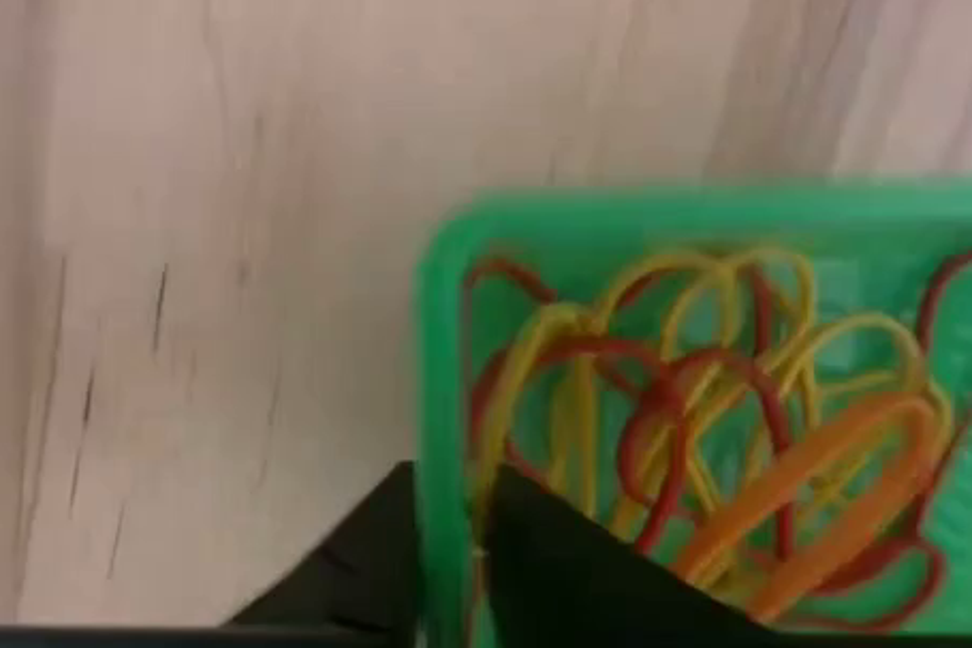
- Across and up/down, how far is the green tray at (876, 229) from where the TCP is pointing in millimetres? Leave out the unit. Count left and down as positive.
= (-79, -35)
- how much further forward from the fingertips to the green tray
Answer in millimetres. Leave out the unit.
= 34
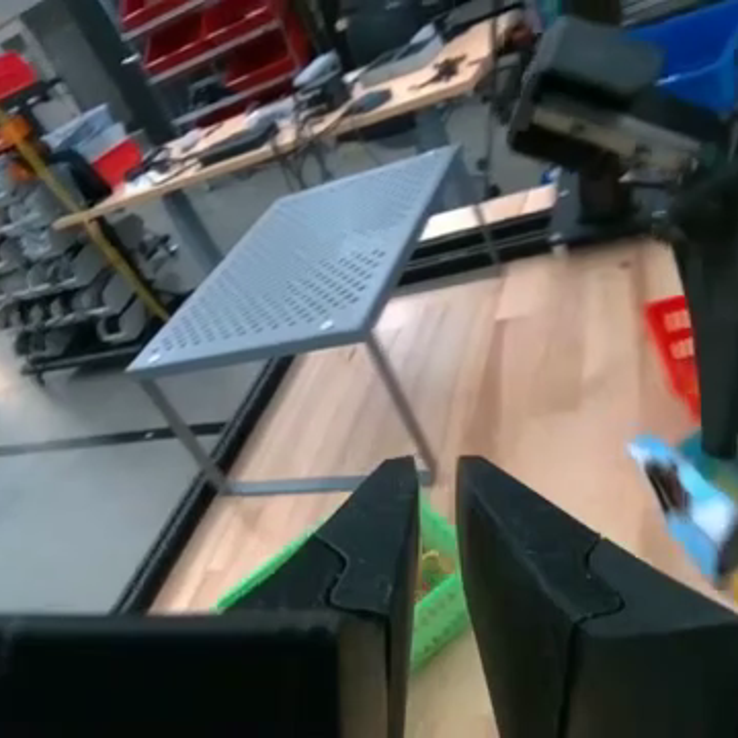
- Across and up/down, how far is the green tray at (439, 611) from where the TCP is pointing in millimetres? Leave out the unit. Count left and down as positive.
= (-25, +207)
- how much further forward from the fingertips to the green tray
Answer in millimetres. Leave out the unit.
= 220
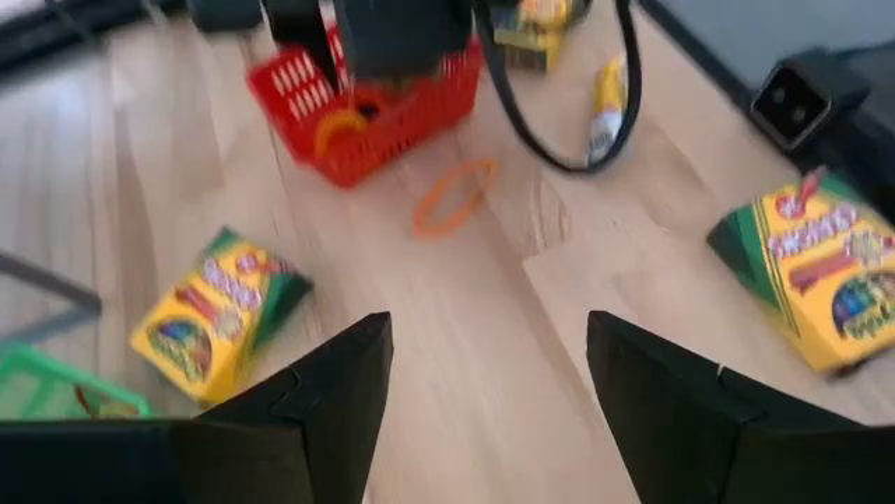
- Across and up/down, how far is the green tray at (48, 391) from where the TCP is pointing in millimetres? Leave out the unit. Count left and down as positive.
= (+264, +121)
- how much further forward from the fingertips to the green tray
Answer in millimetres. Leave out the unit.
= 139
